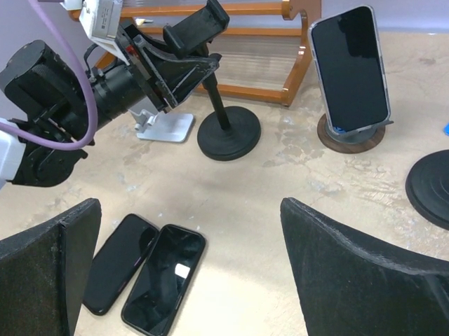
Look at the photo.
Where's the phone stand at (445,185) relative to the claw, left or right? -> right
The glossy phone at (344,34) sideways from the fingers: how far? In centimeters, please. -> 18.2 to the right
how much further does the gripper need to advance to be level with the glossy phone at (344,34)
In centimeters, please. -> 27.5
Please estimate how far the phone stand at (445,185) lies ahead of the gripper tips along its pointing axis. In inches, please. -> 5.2
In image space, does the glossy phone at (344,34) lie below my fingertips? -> no
